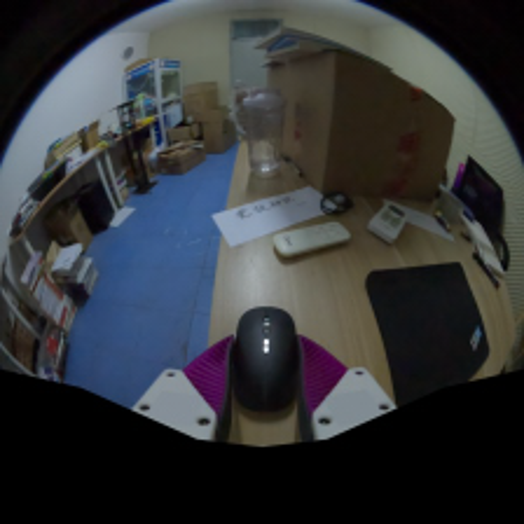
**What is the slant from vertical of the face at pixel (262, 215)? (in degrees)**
89°.

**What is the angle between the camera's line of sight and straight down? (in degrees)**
41°.

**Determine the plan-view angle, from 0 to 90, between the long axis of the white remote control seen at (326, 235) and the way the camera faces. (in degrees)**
71°.

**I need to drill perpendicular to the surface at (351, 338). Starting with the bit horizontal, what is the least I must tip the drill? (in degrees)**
90°.

